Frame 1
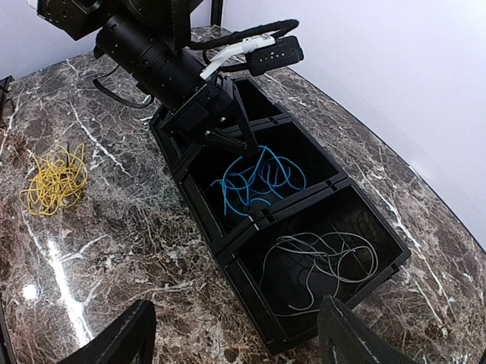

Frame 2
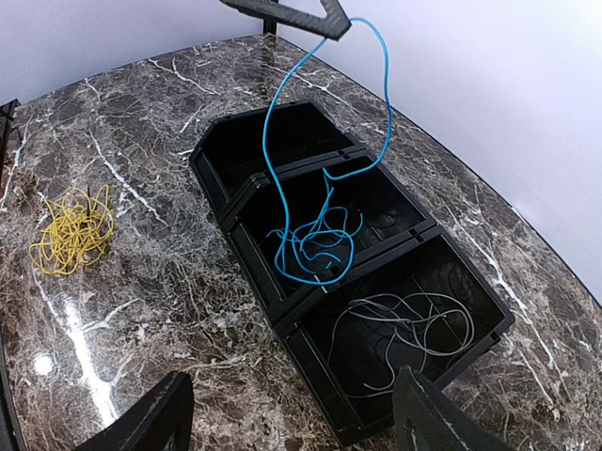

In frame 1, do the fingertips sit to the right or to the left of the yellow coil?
right
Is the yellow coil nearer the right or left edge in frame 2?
left
